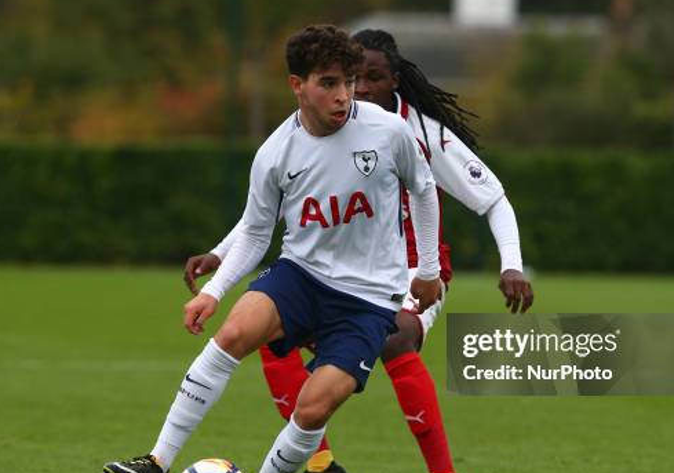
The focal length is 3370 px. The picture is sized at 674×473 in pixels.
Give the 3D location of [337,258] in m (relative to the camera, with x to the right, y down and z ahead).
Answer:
(0.00, 0.09, 13.01)

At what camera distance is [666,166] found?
57.4 m

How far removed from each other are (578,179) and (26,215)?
374 inches

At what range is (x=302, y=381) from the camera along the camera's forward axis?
14.8 m

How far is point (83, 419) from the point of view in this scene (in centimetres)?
2128

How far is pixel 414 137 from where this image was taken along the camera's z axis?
43.1 ft

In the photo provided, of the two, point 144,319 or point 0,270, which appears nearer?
point 144,319

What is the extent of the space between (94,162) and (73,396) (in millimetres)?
33685

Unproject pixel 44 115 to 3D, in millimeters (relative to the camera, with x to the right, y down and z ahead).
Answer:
(-5868, -2436, 67702)

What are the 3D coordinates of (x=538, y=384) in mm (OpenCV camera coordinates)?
(906, 664, 15152)

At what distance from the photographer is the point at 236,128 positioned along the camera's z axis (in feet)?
220

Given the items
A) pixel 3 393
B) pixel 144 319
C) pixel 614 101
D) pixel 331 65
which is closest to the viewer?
pixel 331 65

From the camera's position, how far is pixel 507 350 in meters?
15.1

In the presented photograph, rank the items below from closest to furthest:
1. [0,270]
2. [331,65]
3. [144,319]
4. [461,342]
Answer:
[331,65] → [461,342] → [144,319] → [0,270]

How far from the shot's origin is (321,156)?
505 inches

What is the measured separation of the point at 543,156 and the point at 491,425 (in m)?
36.6

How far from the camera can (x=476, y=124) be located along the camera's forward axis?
63.7 m

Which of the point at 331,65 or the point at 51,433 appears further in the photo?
the point at 51,433

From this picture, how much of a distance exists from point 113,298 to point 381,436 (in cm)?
2355

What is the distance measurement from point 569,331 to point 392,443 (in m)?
4.86

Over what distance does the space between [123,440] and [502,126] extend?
174 feet

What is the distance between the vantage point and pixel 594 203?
190 ft
